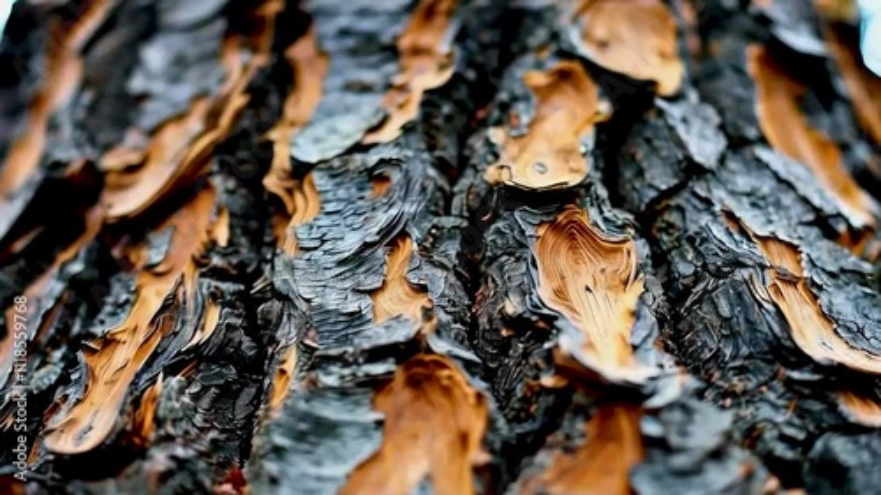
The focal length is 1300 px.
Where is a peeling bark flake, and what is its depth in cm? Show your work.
Position in the image: (134, 332)
Edge pixels: (67, 451), (212, 191)
Apparent size = sqrt((212 - 67)^2 + (451 - 191)^2) = 298 px
Real size ≈ 9.0 cm
Depth = focal length * real size / apparent size = 1300 * 9.0 / 298 = 39.3 cm
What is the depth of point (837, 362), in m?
0.358
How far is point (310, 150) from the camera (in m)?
0.440
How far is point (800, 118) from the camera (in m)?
0.453
